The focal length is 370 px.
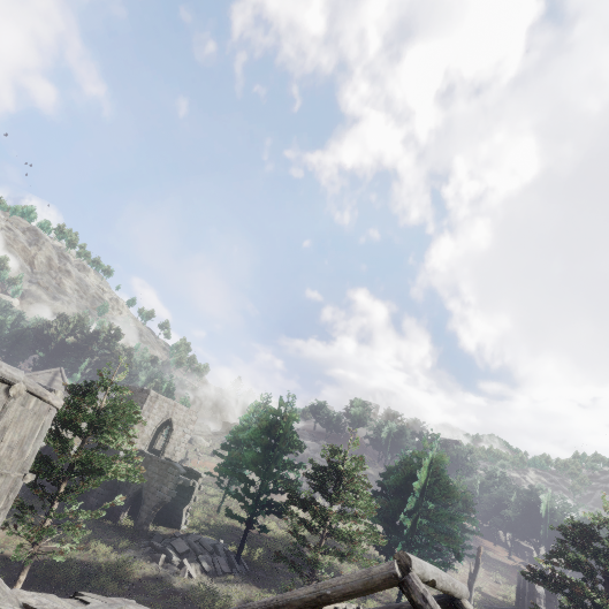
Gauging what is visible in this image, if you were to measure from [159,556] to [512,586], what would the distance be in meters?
47.5

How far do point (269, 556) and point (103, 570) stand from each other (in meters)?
12.6

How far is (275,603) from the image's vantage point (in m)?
7.74

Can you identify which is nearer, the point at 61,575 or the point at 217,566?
the point at 61,575

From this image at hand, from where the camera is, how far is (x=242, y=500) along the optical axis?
2389 centimetres

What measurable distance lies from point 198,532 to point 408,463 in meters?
16.6

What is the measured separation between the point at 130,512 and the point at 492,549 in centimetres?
6386

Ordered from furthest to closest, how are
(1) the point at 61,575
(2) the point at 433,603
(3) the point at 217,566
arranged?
(3) the point at 217,566
(1) the point at 61,575
(2) the point at 433,603

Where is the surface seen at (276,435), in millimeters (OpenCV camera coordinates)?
(-2098, 9780, 26194)

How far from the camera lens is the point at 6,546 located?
18.0m

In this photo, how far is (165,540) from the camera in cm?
2276

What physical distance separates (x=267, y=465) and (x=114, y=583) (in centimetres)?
1099

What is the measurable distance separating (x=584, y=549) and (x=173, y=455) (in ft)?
94.4

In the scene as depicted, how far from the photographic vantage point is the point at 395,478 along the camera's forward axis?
26.7 meters

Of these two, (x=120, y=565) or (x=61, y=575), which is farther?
(x=120, y=565)

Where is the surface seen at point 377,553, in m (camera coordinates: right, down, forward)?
(7.44, 26.17, 37.13)

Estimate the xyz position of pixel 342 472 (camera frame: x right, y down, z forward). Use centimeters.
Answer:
(184, 854, 1800)

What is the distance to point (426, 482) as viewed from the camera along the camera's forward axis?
2510 centimetres

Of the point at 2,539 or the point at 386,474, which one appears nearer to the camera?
the point at 2,539

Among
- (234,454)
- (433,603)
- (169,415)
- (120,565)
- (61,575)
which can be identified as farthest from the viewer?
(169,415)

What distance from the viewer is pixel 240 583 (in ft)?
66.8

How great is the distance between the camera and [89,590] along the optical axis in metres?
15.9

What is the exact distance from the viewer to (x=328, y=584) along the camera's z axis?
24.8ft
